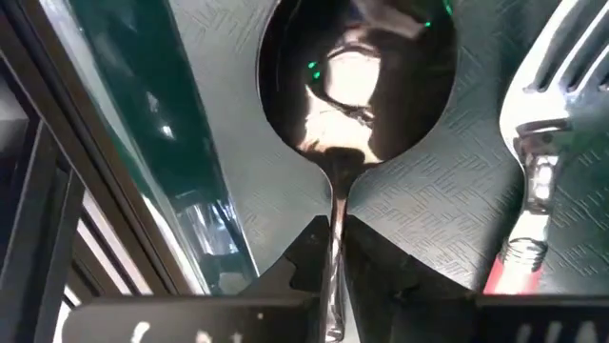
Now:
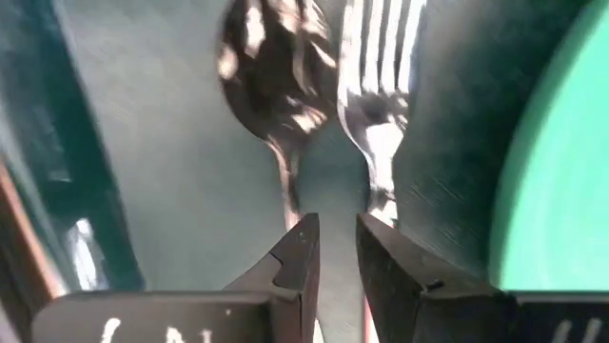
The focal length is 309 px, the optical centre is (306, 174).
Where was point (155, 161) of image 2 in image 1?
[264, 149]
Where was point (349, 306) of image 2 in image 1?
hidden
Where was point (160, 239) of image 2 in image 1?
[265, 219]
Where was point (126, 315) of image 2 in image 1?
on the gripper
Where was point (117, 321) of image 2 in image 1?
on the gripper
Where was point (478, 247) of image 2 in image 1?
out of view
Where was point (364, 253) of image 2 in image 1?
on the gripper
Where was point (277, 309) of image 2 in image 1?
on the gripper
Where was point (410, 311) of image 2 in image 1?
on the gripper
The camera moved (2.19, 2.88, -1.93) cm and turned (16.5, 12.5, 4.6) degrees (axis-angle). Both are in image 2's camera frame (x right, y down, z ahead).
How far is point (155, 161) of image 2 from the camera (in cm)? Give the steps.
Same point in image 1: (264, 149)
Lens distortion: small
Corrected for the turn = (264, 149) rotated by (-16.5, -12.5, -4.6) degrees = (192, 247)
Parallax in y = 247 − 161 = 86 px
Pixels from centre = 247 − 174 = 73 px
Depth = (focal length × move down − pixels from centre × move ahead) ÷ parallax = (309 × 2.88 − 73 × (-1.93)) ÷ 86 = (889.92 − (-140.89)) ÷ 86 = 1030.81 ÷ 86 = 12.0 cm
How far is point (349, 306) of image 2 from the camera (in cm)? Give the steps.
Same point in image 1: hidden, so can't triangulate
Estimated depth ≈ 14.8 cm
